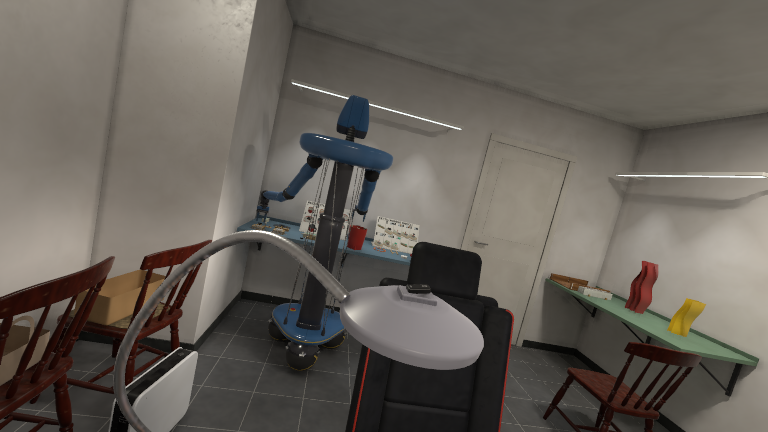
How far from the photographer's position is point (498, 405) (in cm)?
112.1

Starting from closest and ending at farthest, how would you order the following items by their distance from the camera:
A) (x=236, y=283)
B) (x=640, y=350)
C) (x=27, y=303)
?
1. (x=27, y=303)
2. (x=640, y=350)
3. (x=236, y=283)

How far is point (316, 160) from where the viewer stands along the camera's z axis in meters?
2.304

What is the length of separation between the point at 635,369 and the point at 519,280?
47.66 inches

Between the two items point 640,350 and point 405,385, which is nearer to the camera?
point 405,385

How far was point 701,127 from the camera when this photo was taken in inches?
110.98

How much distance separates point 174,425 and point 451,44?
2.965 m

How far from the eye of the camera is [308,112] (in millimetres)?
2928

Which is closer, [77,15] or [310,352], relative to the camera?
[77,15]

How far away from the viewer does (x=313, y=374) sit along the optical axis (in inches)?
86.84

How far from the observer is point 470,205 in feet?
10.618

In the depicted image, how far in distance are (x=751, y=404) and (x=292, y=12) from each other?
4333 mm

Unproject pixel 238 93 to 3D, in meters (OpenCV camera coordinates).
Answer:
(-0.876, -0.738, 1.935)

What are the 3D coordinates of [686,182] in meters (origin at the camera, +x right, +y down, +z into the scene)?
(2.675, -0.296, 2.842)

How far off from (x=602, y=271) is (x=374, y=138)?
2.840 metres

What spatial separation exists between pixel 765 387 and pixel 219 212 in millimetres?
3700

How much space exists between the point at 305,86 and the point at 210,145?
1.006m

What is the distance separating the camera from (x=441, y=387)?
113.3 cm

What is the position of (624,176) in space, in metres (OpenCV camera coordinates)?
(2.549, -0.419, 3.405)

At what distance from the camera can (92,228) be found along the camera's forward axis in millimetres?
1917

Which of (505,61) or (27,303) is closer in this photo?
(27,303)

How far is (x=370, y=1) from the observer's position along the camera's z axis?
7.121 feet

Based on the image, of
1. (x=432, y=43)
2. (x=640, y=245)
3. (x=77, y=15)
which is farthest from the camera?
(x=640, y=245)
